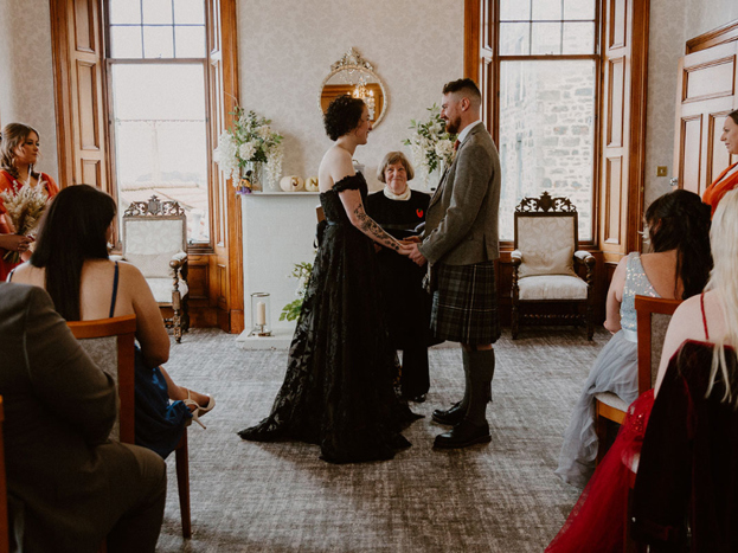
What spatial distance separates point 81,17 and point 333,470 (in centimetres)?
527

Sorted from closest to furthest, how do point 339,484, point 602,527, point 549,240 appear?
point 602,527, point 339,484, point 549,240

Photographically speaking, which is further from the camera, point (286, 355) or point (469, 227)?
point (286, 355)

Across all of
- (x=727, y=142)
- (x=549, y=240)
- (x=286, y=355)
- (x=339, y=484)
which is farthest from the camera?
(x=549, y=240)

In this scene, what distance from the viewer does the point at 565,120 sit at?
256 inches

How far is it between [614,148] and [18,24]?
5.45 meters

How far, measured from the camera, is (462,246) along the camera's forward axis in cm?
310

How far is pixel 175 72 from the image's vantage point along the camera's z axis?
6.43m

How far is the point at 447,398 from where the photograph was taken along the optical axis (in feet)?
13.2

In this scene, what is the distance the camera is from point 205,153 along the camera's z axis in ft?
21.3

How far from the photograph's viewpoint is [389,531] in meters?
2.42

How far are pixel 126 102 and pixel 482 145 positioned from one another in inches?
182

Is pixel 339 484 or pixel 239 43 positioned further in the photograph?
pixel 239 43

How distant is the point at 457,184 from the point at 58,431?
2.14m

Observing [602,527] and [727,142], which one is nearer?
[602,527]

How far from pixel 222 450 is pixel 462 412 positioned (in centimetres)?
126

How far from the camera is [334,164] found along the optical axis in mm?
3043

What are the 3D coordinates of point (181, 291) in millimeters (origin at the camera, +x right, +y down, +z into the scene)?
(-1633, 134, 5778)

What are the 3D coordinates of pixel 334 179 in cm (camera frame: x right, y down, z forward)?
(-16, -45, 307)

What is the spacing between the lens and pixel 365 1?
5.98 m

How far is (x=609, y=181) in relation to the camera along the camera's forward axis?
21.0ft

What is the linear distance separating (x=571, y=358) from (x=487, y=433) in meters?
2.02

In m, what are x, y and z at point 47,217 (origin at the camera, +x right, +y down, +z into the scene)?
(-0.91, -0.17, 1.87)
